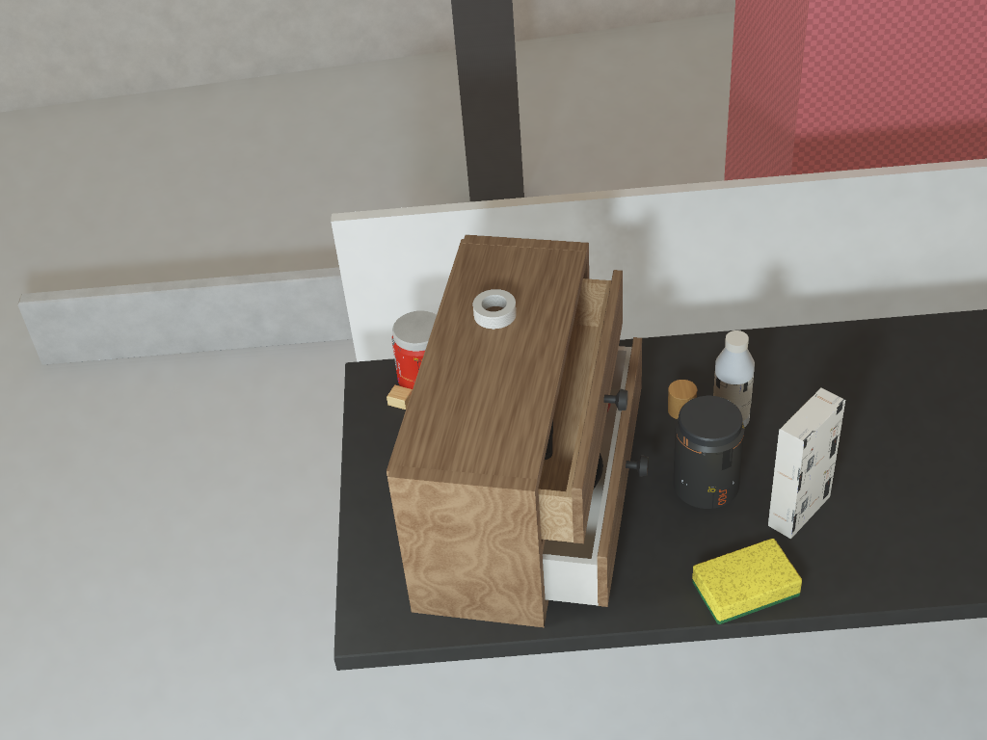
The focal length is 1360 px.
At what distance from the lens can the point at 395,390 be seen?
195.0 centimetres

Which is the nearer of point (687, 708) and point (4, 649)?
point (687, 708)

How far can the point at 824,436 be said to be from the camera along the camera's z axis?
5.433ft

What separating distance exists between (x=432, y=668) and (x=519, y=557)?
1198 mm

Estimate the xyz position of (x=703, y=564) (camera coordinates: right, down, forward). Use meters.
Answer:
(0.258, 0.239, 1.674)

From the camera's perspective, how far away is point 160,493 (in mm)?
3084

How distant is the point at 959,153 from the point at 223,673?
172.3 centimetres

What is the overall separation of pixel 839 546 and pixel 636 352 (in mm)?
367

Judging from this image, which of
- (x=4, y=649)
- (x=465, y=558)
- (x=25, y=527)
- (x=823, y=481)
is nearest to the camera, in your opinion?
(x=465, y=558)

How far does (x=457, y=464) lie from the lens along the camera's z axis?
1.52 meters

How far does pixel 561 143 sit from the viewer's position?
398.4 cm

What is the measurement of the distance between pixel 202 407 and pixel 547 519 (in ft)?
6.18

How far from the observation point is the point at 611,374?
5.731 feet

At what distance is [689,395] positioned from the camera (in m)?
1.87

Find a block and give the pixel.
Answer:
[399, 397]

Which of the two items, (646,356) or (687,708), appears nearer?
(646,356)

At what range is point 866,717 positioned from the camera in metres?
2.56

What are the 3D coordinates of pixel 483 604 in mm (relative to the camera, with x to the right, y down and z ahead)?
(-12, 285, 1650)
